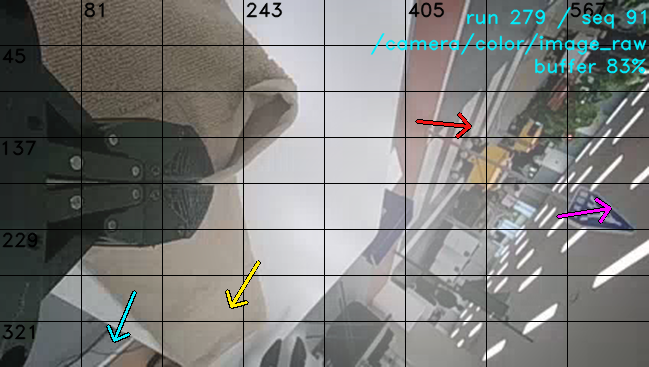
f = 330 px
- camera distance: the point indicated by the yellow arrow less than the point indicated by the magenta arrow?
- Yes.
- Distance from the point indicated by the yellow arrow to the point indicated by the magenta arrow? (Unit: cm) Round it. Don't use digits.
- Three hundred fifty-four centimetres.
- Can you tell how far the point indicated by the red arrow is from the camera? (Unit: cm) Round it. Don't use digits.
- Five hundred seven centimetres.
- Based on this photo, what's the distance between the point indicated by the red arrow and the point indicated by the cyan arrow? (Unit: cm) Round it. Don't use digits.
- Five hundred three centimetres.
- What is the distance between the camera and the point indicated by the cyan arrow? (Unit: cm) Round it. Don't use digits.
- One hundred fifty-one centimetres.
